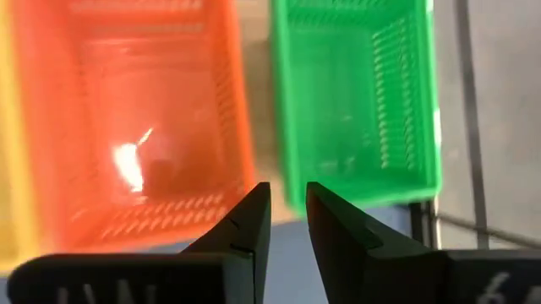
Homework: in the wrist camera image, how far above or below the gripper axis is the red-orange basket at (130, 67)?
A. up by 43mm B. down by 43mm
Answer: A.
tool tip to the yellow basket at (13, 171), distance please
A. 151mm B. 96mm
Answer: A.
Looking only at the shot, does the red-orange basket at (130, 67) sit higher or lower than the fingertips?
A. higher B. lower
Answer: A.
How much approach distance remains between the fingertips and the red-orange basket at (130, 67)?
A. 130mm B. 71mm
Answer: A.
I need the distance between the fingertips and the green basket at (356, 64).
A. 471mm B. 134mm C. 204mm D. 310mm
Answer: C.
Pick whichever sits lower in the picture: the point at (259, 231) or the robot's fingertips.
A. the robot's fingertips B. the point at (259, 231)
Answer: B.
